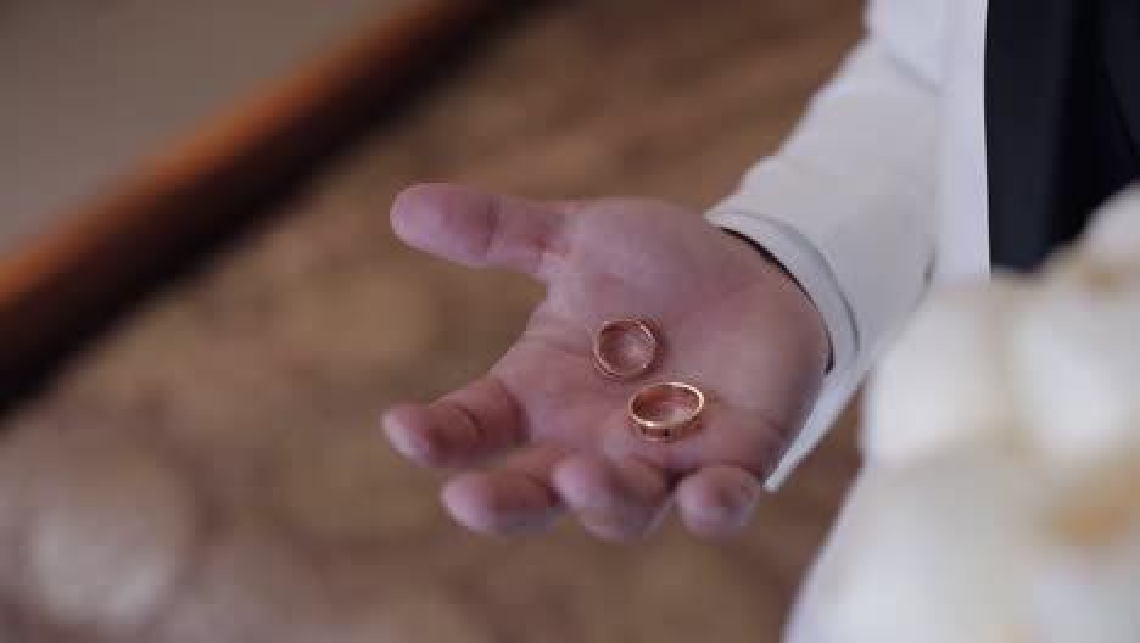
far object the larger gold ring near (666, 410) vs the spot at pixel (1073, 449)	The larger gold ring near (666, 410).
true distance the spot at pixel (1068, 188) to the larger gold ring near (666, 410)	134 mm.
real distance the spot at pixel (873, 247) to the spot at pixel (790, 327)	61 mm.
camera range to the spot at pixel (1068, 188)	572 mm.
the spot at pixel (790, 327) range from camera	612 mm.
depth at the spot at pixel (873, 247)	657 mm.
